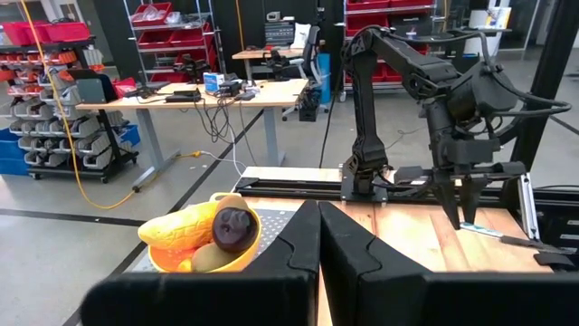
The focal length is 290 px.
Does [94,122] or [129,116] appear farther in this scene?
[129,116]

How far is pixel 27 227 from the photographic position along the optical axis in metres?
2.227

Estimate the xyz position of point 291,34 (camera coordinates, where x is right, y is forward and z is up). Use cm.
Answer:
(-0.4, 463.0, 207.2)

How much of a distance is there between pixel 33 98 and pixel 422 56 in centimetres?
326.6

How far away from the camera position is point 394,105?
4232 mm

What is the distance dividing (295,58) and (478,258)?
3408 millimetres

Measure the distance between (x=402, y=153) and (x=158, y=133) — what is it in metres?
2.956

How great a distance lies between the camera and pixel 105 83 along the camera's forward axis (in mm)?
2303

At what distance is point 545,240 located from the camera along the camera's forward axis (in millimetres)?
742

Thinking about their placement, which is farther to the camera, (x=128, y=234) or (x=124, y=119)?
(x=124, y=119)

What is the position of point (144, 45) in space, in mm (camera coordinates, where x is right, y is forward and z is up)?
(-2412, 4746, 1957)

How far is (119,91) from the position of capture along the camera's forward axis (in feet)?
7.860

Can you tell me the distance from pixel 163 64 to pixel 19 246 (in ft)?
11.915

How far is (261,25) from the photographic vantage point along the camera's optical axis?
474.6 cm

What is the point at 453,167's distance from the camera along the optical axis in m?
0.450

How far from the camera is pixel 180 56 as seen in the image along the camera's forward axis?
478.2 centimetres

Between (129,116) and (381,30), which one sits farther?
(129,116)

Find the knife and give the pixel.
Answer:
(506, 237)
